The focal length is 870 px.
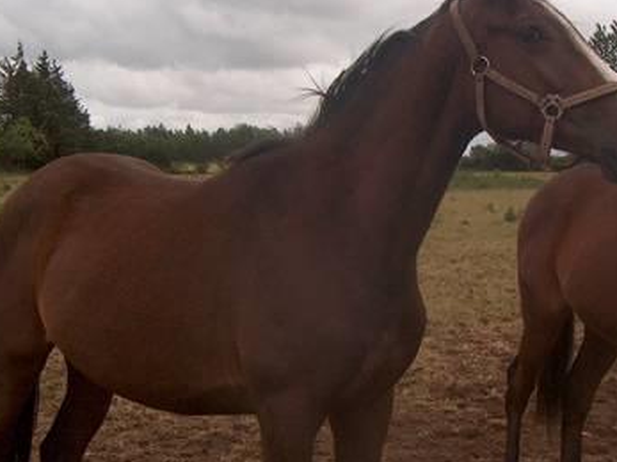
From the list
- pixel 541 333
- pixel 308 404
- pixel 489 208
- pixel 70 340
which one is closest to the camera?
pixel 308 404

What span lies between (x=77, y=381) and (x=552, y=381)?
2.89 metres

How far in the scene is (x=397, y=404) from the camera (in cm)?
704

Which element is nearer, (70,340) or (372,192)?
(372,192)

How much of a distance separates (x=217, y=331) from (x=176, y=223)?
1.73 ft

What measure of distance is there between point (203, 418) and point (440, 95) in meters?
4.43

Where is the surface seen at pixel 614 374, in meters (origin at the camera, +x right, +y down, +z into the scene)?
(2.84, 1.33, 7.80)

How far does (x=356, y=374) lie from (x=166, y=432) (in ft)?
12.8

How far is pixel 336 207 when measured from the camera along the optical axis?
3.10 m

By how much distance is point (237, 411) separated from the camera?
331cm

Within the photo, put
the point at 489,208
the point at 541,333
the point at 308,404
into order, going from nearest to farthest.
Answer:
the point at 308,404 < the point at 541,333 < the point at 489,208

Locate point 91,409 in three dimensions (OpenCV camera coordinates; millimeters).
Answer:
(-1020, 850, 4206)

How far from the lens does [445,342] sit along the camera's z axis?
29.6 ft

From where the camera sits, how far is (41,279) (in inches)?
155

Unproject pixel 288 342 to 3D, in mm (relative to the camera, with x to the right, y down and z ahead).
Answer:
(-63, 376, 2941)

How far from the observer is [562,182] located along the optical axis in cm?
570

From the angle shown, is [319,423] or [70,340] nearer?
[319,423]

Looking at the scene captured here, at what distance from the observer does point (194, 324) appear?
10.7 ft

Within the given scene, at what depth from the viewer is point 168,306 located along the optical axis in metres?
3.33

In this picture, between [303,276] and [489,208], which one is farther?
[489,208]

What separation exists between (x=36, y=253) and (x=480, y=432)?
374 centimetres

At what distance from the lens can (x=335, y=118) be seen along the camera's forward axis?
3257 millimetres

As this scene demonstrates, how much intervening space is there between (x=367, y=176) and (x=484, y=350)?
5.96m
